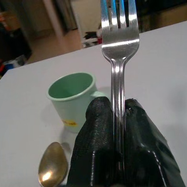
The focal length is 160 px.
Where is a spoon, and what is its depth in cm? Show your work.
Location: (52, 168)
Opposite edges: (39, 164), (67, 164)
Apparent span = 67 - 39 = 28 px
Physical span ≈ 4.3 cm
Depth = focal length × physical span / apparent span = 160 × 4.3 / 28 = 24.6 cm
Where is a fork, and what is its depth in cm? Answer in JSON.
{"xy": [119, 43], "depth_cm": 11.9}
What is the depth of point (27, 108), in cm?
40.2
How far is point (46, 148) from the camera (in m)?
0.286
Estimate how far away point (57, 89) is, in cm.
30.5
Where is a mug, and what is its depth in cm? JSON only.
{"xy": [73, 99], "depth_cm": 24.7}
